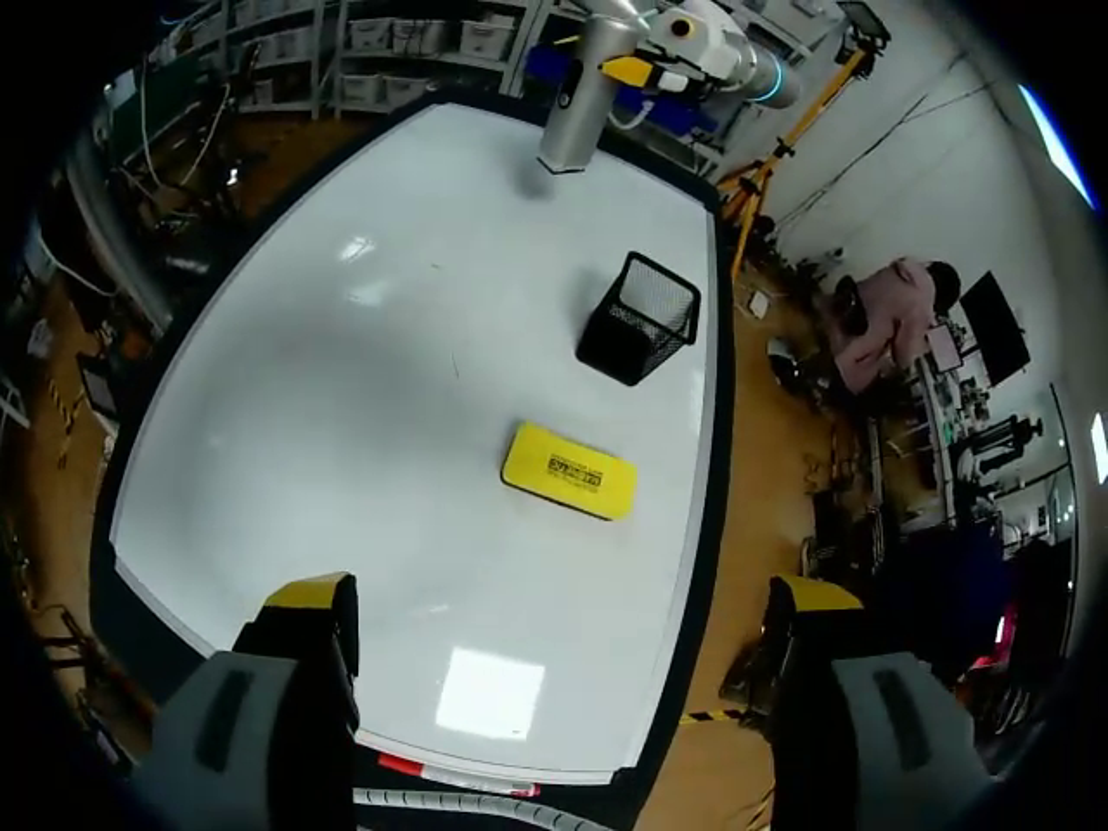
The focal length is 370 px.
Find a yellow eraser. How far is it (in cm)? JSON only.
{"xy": [547, 466], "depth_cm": 29.2}
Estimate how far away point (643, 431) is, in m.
0.356
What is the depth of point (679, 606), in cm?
30.6
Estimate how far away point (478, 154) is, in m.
0.434
